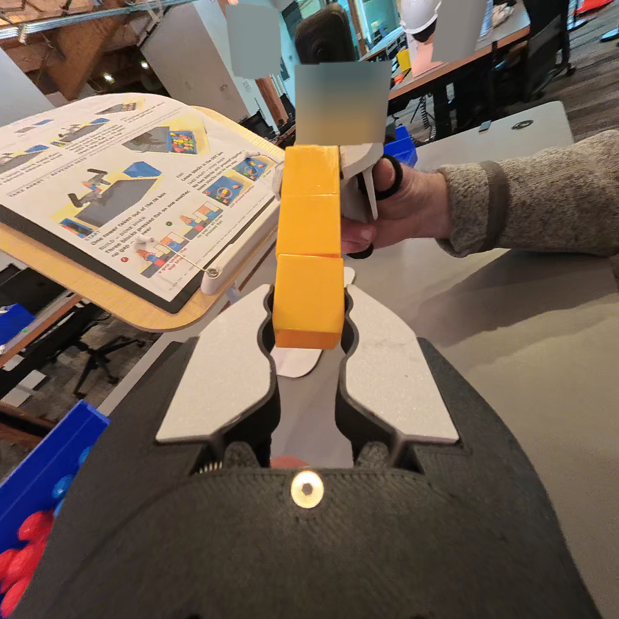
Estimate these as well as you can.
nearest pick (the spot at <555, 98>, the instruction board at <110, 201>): The instruction board at <110, 201>.
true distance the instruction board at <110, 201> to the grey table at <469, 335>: 42.4 centimetres.
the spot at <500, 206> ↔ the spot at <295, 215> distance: 23.3 centimetres.
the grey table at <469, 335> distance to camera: 28.7 centimetres.
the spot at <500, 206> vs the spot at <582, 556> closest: The spot at <582, 556>.
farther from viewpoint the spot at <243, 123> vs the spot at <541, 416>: The spot at <243, 123>.
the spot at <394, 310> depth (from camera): 35.8 centimetres.
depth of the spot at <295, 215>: 13.7 centimetres.
